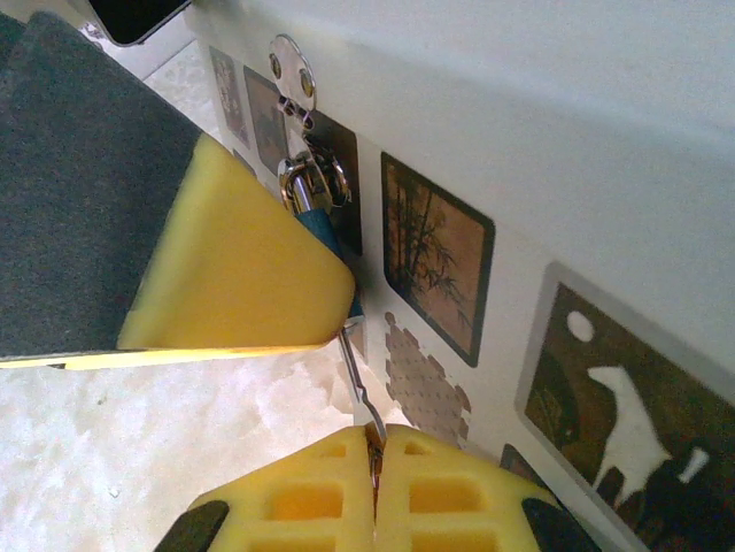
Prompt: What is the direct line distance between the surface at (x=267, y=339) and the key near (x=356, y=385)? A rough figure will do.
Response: I'd say 1 inch.

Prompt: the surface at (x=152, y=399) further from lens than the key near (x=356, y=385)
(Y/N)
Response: Y

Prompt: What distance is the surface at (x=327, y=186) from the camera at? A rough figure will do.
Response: Maybe 4 inches.

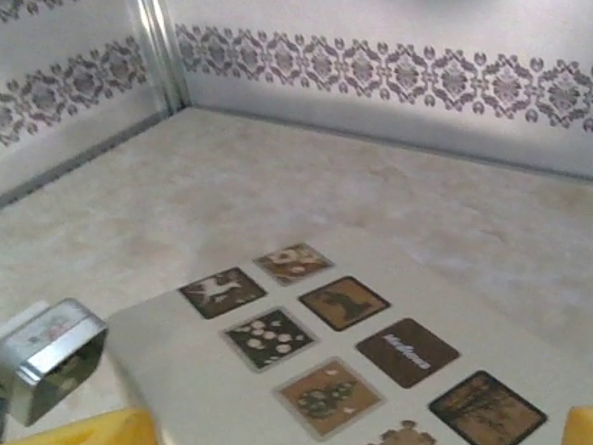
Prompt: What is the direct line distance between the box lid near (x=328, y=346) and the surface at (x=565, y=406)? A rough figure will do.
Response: I'd say 5 inches.

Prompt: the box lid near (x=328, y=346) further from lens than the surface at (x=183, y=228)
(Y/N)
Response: N

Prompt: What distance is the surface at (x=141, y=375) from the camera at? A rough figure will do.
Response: Maybe 11 inches.

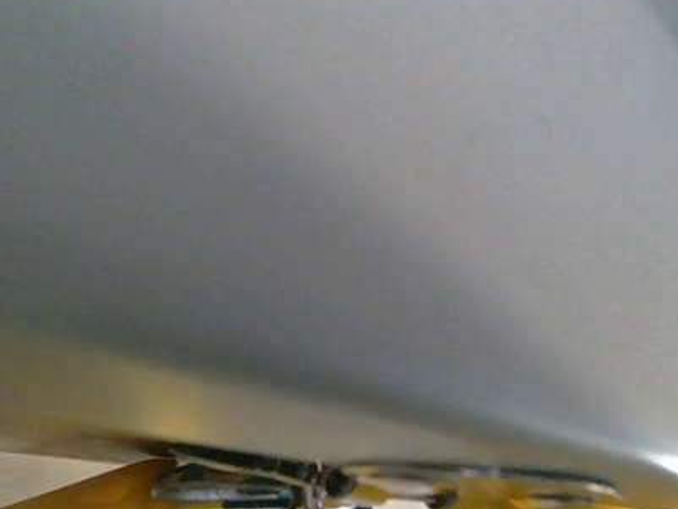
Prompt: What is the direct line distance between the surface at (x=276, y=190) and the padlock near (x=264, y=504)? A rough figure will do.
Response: I'd say 2 inches.

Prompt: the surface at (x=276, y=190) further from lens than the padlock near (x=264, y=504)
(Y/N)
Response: N

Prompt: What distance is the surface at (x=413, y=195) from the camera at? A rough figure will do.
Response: Maybe 2 inches.

